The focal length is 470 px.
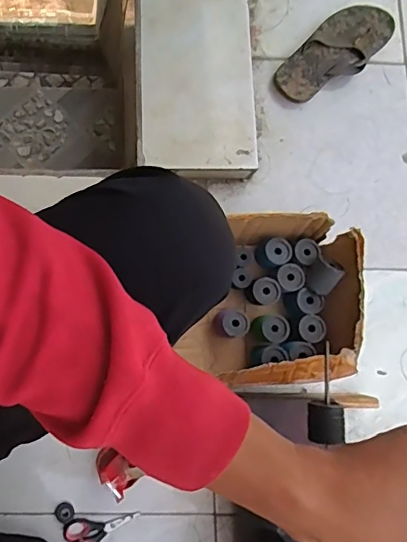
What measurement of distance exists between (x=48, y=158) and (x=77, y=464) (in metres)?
0.607

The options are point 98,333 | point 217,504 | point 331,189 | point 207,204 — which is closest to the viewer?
point 98,333

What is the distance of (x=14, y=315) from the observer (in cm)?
26.7

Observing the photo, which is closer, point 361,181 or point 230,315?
point 230,315

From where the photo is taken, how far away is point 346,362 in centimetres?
76.3

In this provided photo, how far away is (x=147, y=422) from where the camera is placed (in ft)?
0.933

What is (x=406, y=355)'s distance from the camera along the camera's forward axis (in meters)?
0.930

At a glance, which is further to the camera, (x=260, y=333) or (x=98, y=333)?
(x=260, y=333)

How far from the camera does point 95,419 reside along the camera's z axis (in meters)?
0.280

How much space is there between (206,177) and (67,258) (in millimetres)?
575

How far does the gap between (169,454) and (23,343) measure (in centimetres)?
10.9

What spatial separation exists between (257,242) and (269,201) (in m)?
0.085

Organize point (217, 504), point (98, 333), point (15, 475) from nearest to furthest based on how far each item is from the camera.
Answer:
point (98, 333) < point (15, 475) < point (217, 504)

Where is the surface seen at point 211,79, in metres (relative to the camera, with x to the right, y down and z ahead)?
(0.008, -0.337, 0.833)

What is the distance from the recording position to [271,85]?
3.019 feet

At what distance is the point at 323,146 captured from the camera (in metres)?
0.935

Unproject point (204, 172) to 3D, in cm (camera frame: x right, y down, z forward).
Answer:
(-0.6, -17.0, 82.3)

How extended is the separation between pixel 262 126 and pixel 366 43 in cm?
26.6

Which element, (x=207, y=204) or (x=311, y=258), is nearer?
(x=207, y=204)

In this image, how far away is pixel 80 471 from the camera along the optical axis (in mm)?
751

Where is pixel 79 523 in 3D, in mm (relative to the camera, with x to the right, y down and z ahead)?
(-201, 398, 749)

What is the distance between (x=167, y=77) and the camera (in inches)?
32.06

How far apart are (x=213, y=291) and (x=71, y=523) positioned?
573 millimetres
